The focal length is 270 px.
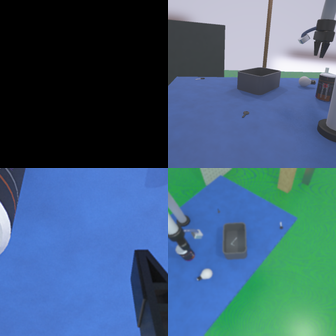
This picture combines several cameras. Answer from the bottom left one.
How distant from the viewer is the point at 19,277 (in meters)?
0.354

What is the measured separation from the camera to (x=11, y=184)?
17.5cm

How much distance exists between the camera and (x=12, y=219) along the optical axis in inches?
6.76

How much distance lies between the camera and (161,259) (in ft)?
1.136
